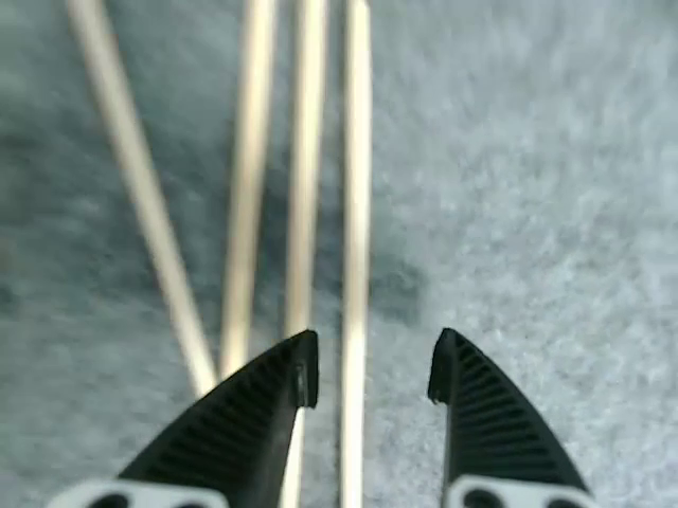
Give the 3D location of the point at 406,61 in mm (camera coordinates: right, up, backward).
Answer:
(14, 49, -121)

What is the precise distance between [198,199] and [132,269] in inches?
1.11

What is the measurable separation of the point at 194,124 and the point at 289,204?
0.032 m

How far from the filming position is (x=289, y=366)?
11.0cm

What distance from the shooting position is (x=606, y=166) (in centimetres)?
12.8

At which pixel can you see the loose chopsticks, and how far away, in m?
(357,159), 0.127 m

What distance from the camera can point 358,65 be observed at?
0.400ft

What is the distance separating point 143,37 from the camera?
120mm

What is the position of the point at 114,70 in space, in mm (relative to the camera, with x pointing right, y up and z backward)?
(-61, 47, -122)

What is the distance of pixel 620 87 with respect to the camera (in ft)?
0.404

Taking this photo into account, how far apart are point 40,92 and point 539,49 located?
0.418 ft

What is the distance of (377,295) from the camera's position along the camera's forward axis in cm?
13.6

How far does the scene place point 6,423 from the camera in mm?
144

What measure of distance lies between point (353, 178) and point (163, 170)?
0.051m

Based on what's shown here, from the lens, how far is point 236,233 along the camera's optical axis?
132mm
